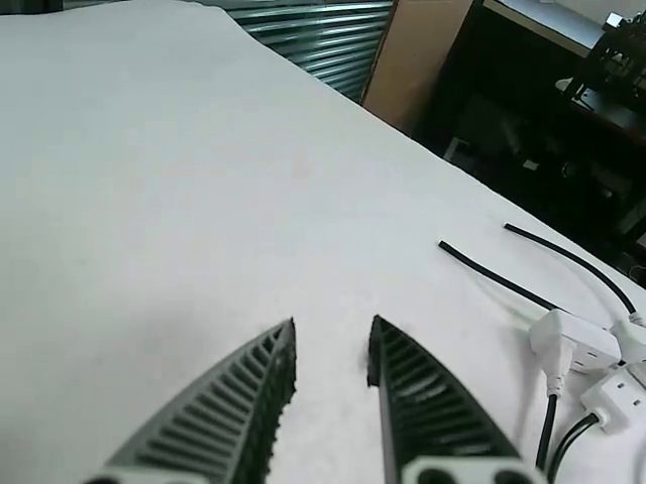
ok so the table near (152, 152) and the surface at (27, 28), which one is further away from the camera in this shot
The surface at (27, 28).
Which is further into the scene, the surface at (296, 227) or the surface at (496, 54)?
The surface at (496, 54).
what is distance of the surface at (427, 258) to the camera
35.3 centimeters.
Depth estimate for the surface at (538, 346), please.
30.8 centimeters.
